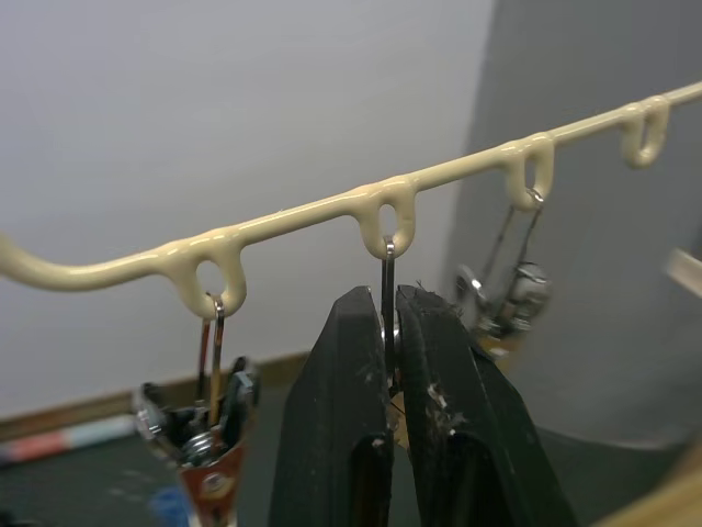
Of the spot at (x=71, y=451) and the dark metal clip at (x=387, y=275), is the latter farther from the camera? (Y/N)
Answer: N
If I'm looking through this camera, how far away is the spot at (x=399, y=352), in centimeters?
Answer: 8.1cm
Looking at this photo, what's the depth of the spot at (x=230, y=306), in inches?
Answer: 4.1in
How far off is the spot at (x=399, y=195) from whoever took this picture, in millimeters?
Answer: 106mm
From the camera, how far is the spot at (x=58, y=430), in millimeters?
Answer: 890mm
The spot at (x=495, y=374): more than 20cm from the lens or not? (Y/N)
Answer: N
